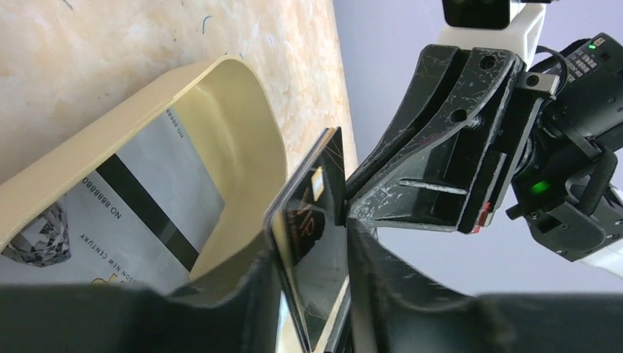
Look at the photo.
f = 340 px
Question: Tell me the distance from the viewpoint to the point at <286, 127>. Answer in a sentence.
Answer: Looking through the camera, the point at <286, 127> is about 356 millimetres away.

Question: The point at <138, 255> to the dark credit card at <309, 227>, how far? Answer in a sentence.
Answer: Taking depth into account, the point at <138, 255> and the dark credit card at <309, 227> are 85 millimetres apart.

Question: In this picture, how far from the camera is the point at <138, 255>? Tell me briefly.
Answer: The point at <138, 255> sits 155 millimetres from the camera.

